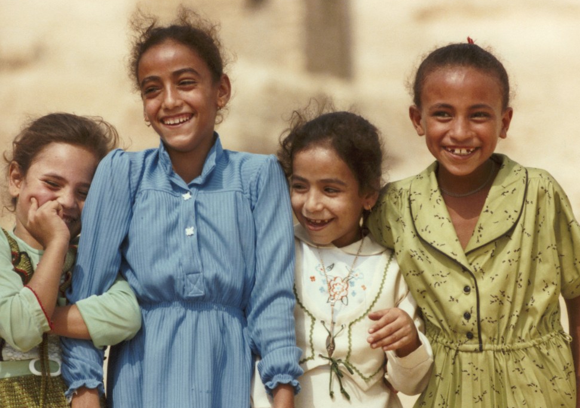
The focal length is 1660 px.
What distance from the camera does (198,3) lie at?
397 inches

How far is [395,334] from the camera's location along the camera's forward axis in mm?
5037

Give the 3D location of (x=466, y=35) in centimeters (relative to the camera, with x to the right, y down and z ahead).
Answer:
(107, -102, 1009)

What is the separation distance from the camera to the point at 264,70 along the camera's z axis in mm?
10143

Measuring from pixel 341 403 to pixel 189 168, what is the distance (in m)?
0.91

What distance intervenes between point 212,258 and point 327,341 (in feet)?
1.62

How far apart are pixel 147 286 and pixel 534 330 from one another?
4.06 feet

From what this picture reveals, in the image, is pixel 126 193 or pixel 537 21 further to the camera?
pixel 537 21

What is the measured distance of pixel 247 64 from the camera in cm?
1014

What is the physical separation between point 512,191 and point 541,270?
0.97 feet

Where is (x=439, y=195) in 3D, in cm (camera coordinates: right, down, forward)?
(51, -3, 564)

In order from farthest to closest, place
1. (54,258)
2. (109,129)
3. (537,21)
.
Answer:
(537,21), (109,129), (54,258)

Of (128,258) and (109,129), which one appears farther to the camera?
(109,129)

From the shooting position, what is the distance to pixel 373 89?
10.1 meters

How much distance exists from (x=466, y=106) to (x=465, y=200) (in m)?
0.39

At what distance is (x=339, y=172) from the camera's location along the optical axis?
5.58m

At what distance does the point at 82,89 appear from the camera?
10.2m

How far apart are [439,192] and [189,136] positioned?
2.98 ft

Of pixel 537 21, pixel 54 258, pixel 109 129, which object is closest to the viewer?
pixel 54 258

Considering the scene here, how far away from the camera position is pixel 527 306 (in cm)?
530

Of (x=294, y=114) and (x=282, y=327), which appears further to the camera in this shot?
(x=294, y=114)

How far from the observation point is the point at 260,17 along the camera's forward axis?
10.1m

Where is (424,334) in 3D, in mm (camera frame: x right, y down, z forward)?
(445, 429, 5478)
